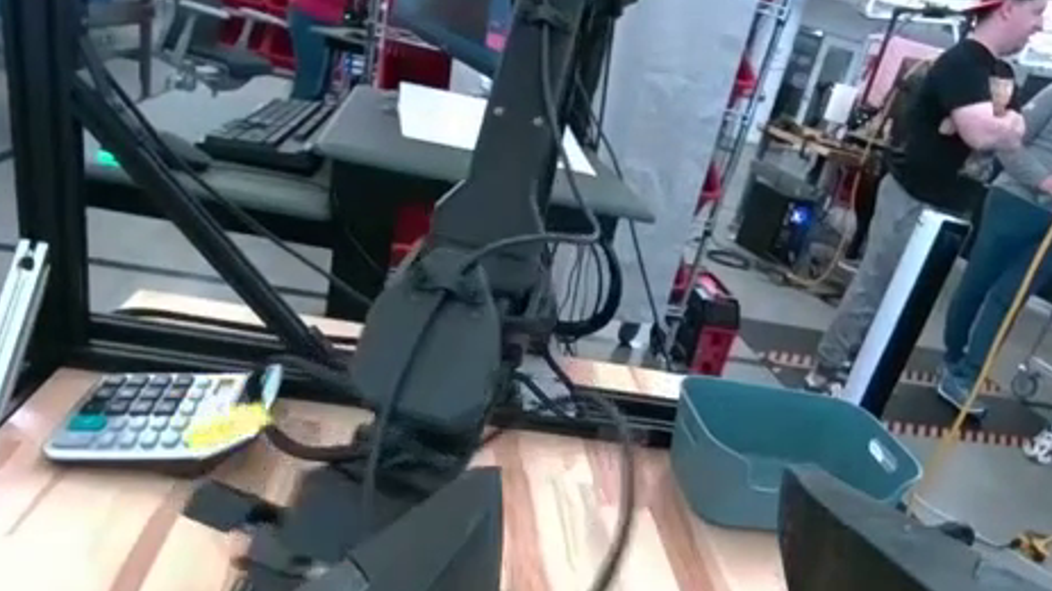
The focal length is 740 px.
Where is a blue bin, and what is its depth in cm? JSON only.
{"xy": [755, 430], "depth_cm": 73.3}
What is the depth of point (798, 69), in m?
4.99
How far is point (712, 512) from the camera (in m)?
0.62
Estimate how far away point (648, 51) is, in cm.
210.5
